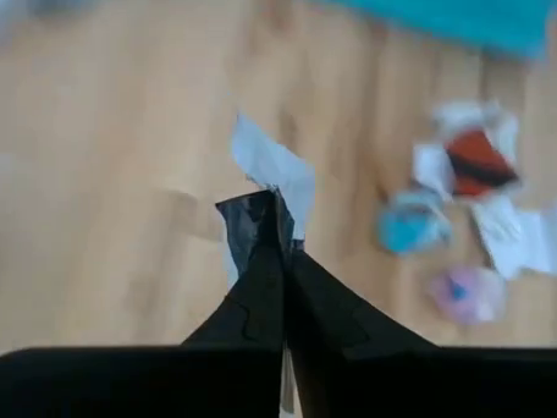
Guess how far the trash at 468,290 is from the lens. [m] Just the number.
0.307
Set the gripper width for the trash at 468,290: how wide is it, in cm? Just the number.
5.9
